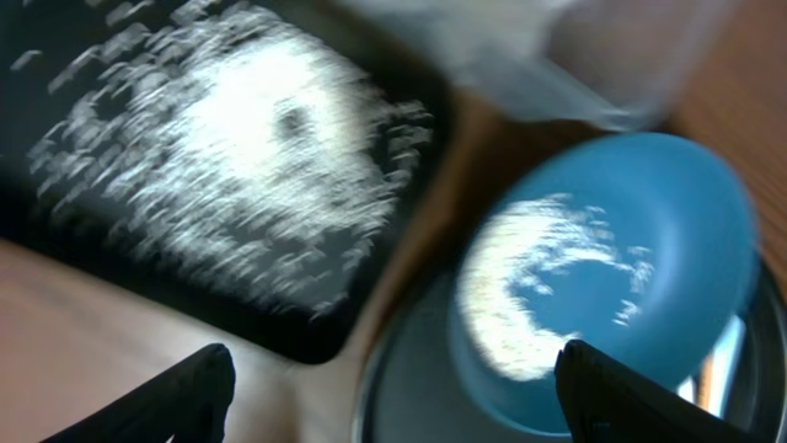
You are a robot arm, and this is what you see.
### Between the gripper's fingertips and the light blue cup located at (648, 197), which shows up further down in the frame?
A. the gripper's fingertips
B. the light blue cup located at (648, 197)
A

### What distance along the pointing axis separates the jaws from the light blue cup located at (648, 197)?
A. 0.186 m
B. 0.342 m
A

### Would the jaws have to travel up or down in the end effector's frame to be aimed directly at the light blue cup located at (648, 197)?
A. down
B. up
A

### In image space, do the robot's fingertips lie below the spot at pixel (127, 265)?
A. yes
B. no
A

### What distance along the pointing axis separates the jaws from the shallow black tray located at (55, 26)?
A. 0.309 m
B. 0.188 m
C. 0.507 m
B

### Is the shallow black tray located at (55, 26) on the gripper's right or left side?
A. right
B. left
B

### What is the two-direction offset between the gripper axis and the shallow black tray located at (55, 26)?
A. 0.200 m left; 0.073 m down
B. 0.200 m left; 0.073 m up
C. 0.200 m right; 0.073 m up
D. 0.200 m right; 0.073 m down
B

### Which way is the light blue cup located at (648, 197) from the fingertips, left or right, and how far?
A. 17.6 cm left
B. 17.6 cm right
B

